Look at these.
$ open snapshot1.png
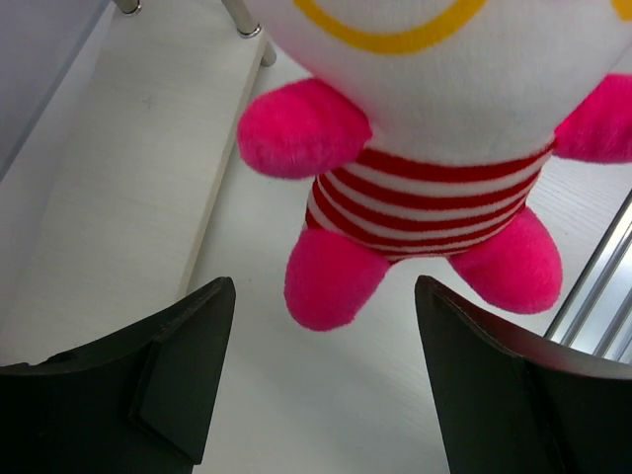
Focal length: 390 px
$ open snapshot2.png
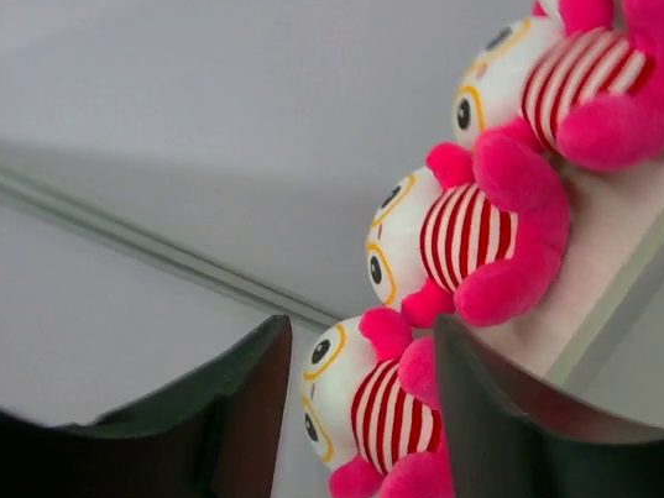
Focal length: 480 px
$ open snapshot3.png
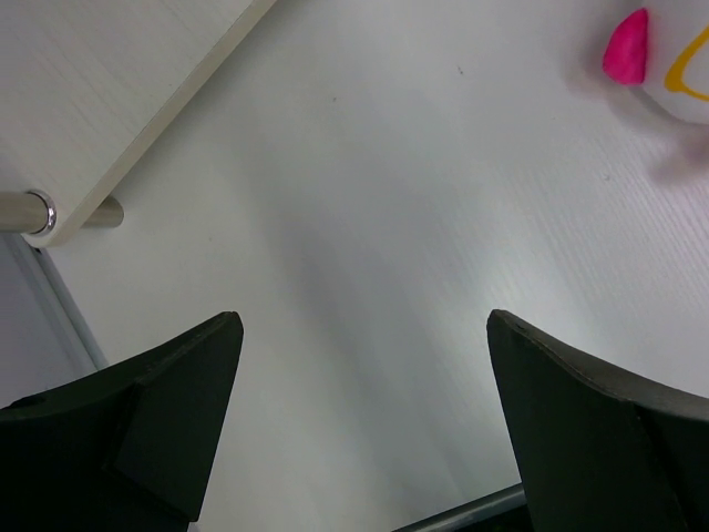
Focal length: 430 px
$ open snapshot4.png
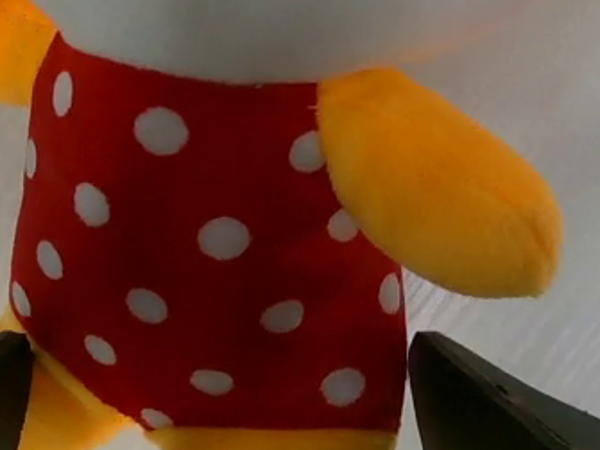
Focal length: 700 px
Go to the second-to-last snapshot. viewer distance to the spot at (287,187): 0.312 m
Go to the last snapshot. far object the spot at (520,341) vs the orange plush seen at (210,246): the spot at (520,341)
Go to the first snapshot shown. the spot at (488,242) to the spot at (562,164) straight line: 0.326 m
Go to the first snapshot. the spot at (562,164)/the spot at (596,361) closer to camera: the spot at (596,361)
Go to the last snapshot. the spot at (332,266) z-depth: 0.117 m
